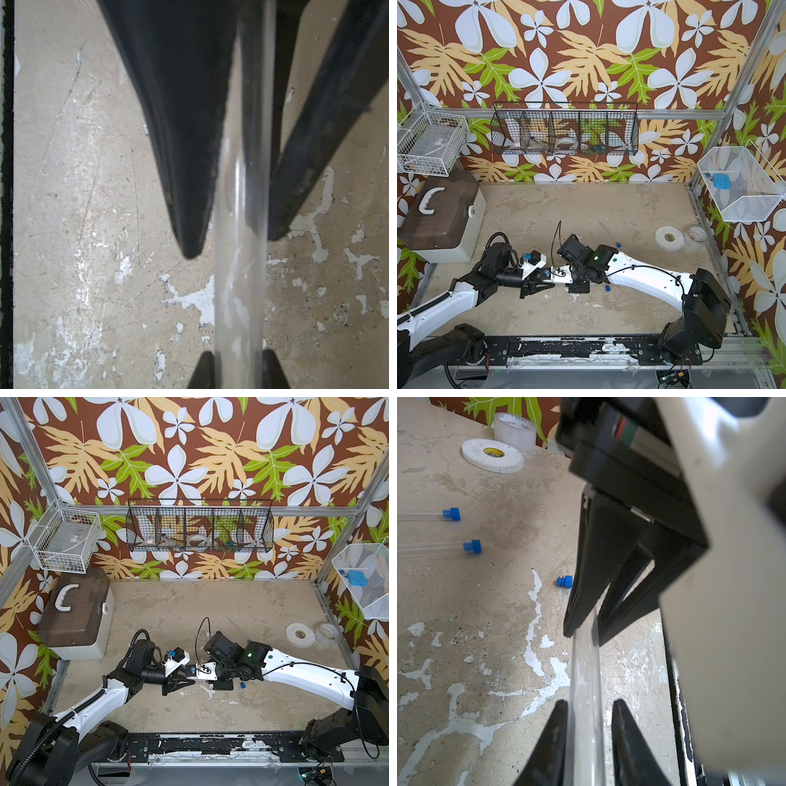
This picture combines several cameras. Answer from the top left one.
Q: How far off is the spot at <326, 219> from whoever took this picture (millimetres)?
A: about 205 millimetres
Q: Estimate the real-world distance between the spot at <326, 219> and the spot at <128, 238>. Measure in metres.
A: about 0.149 metres
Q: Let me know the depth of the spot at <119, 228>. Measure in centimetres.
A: about 20.4 centimetres
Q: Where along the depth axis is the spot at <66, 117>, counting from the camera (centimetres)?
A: about 20.5 centimetres
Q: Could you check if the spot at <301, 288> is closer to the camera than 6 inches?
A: no
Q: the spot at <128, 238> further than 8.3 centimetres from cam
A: yes
